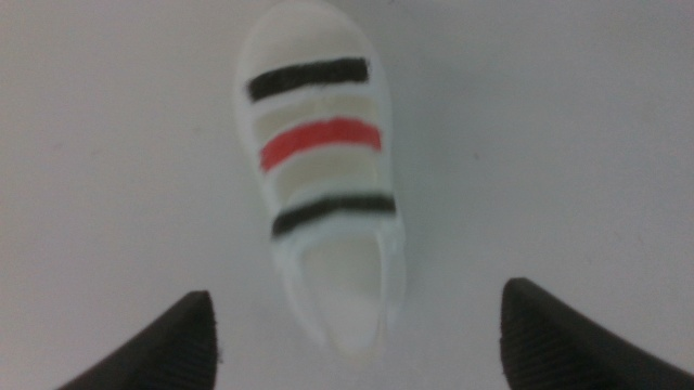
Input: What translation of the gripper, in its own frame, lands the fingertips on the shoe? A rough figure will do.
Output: left by 12 mm, up by 17 mm, forward by 46 mm
